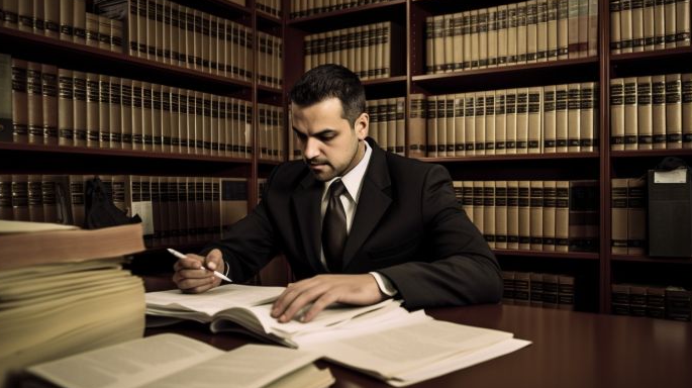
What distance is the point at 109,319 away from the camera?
71 centimetres

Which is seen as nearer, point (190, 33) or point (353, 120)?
point (353, 120)

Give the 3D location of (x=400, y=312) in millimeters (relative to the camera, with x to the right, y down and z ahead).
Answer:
(91, 199, 966)

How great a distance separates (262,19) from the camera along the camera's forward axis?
312cm

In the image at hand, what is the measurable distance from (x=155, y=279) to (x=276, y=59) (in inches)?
73.5

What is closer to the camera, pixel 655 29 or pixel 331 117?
pixel 331 117

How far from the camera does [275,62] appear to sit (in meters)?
3.10

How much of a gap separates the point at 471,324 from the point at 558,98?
181 cm

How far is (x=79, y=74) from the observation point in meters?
2.15

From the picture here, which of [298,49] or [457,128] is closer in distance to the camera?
[457,128]

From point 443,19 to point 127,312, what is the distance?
7.85 feet

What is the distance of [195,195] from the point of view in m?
2.59

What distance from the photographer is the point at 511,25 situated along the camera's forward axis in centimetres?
262

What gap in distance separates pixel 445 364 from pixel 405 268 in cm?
40

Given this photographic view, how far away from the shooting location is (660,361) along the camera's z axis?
29.9 inches

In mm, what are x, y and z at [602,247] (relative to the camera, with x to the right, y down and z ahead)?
(1064, 220, 2400)

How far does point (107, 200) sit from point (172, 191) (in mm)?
415

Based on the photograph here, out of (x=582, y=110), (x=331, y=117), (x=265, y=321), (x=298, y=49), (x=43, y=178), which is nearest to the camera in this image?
(x=265, y=321)

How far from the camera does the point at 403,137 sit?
9.28ft

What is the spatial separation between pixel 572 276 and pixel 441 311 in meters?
1.76

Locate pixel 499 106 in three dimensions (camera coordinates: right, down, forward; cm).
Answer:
(70, -40, 263)

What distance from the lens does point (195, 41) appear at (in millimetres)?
2598

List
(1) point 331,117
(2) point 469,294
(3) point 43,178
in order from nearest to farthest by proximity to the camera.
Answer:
(2) point 469,294 → (1) point 331,117 → (3) point 43,178
